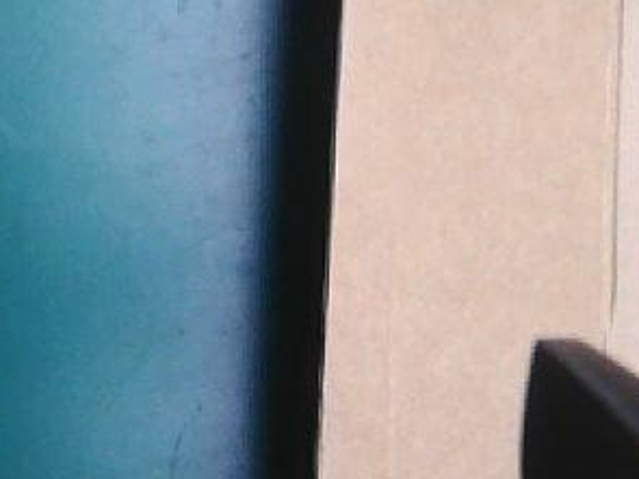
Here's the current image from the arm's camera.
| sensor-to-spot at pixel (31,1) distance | 27.0 cm |
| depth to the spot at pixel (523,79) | 30.7 cm |
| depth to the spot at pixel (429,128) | 29.2 cm |
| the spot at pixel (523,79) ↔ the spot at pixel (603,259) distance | 5.5 cm |
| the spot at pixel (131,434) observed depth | 28.2 cm |
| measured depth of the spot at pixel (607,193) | 31.5 cm |
